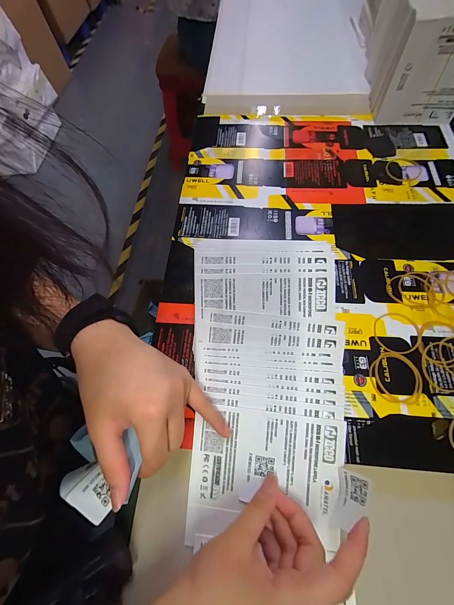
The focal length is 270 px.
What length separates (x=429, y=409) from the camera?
0.816 ft

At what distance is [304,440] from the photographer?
216 millimetres

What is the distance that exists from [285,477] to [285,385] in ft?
0.237

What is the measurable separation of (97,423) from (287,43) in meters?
1.249

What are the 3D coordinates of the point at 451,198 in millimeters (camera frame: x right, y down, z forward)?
(299, -139, 360)

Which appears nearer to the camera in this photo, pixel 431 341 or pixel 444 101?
pixel 431 341

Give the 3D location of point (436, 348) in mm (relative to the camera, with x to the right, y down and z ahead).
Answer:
(210, 46, 271)

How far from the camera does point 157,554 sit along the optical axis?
0.216 m

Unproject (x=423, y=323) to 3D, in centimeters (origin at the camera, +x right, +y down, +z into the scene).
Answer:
(20.6, 2.2, 28.3)

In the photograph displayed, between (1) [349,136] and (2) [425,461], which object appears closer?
(2) [425,461]

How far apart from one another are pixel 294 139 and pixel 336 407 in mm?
399

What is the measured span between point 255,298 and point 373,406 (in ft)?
0.502

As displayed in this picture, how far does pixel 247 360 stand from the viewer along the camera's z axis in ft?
0.759

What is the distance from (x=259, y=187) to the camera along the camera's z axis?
0.384 meters

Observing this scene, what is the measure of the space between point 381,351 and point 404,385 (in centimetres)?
3.6

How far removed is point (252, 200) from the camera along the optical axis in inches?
14.76

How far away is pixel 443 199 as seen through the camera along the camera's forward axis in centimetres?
35.7

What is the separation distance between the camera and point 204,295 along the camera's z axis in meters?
0.238

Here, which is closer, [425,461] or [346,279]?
[425,461]

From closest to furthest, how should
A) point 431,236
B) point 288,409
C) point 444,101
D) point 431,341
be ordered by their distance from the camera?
point 288,409
point 431,341
point 431,236
point 444,101

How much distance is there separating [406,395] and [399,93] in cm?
42.2

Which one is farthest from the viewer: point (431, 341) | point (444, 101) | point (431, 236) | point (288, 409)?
point (444, 101)

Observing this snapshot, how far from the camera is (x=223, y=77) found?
3.755 ft
